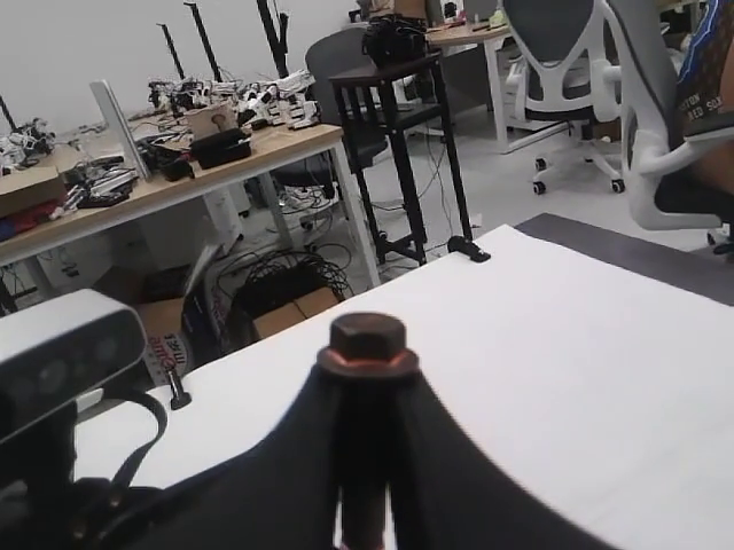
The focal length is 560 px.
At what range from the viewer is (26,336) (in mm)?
157

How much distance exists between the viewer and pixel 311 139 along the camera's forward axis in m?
1.73

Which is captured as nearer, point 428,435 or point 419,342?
point 428,435

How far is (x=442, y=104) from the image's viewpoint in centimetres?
214.0

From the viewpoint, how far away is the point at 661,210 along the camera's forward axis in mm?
1532

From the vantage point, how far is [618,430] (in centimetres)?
43.2

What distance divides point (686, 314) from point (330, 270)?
1814 mm

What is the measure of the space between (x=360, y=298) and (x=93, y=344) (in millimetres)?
562

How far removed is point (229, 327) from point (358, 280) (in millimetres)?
579

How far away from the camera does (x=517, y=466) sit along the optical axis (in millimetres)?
423

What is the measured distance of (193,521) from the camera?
2.55 inches

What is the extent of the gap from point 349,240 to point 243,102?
939 mm

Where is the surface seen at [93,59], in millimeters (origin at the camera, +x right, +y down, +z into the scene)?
(-1750, -1221, 3614)

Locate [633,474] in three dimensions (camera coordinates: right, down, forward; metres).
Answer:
(0.184, 0.155, 0.393)

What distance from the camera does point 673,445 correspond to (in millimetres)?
408

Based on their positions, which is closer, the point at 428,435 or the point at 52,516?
the point at 428,435

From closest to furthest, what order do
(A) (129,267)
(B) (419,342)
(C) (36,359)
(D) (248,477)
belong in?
(D) (248,477) < (C) (36,359) < (B) (419,342) < (A) (129,267)

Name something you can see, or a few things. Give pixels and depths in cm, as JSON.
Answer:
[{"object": "copper bolt", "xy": [367, 345], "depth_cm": 10.9}]
